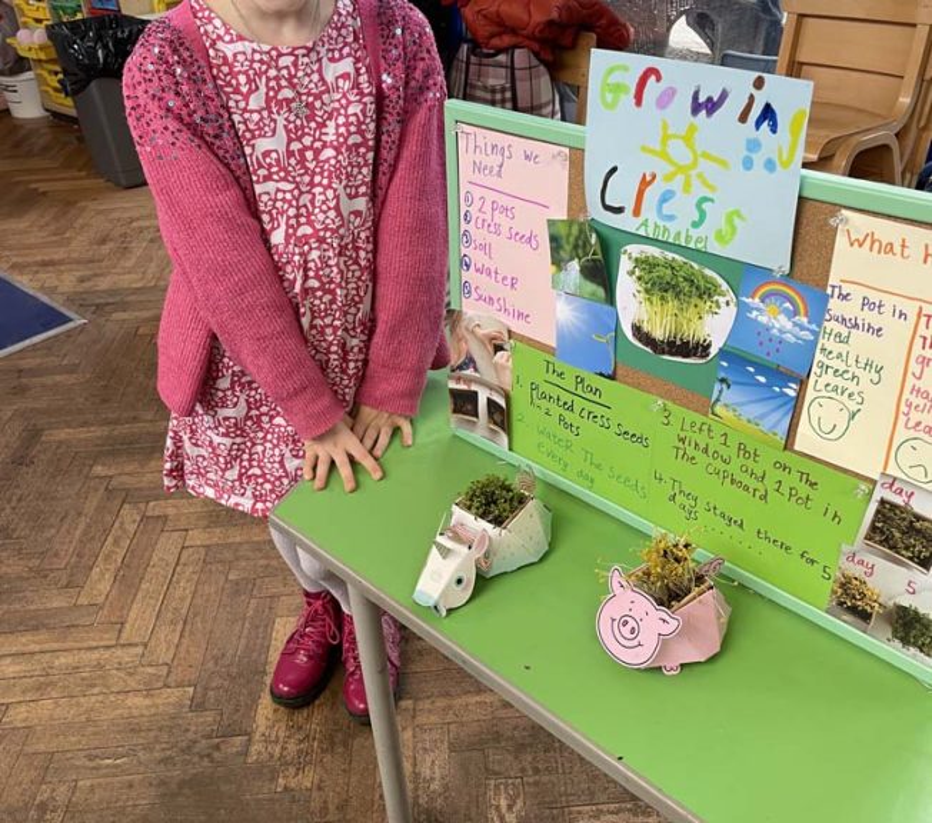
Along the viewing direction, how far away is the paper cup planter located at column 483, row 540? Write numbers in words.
five feet

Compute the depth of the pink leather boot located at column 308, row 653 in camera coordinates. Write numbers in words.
eight feet

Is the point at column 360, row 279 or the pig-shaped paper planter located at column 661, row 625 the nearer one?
the pig-shaped paper planter located at column 661, row 625

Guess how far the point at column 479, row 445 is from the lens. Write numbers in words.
five feet

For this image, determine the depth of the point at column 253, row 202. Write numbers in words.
six feet

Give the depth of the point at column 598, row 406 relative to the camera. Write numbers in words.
five feet

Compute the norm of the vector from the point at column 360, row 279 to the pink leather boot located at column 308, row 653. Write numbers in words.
three feet

